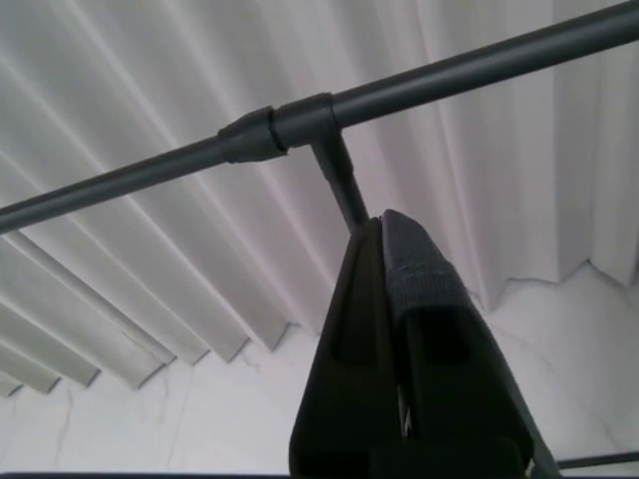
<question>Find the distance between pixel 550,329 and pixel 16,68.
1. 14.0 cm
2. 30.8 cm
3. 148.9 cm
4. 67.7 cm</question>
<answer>3. 148.9 cm</answer>
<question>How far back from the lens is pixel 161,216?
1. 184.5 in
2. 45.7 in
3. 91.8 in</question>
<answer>2. 45.7 in</answer>
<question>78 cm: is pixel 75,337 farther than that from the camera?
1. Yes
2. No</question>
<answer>1. Yes</answer>
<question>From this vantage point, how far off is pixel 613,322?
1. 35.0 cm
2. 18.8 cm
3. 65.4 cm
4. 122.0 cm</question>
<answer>4. 122.0 cm</answer>
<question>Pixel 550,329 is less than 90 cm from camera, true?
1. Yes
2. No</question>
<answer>2. No</answer>
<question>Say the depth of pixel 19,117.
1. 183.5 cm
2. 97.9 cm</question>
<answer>2. 97.9 cm</answer>
